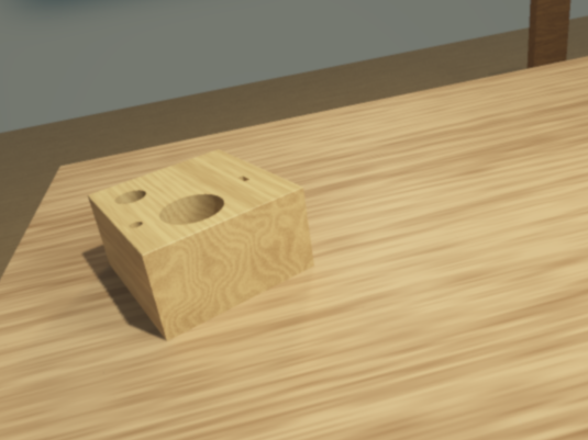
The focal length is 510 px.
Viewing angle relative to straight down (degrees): 62°
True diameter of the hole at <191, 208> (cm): 5 centimeters
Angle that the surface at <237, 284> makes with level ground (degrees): 90°
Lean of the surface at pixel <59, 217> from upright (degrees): 90°
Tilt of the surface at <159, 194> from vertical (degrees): 90°
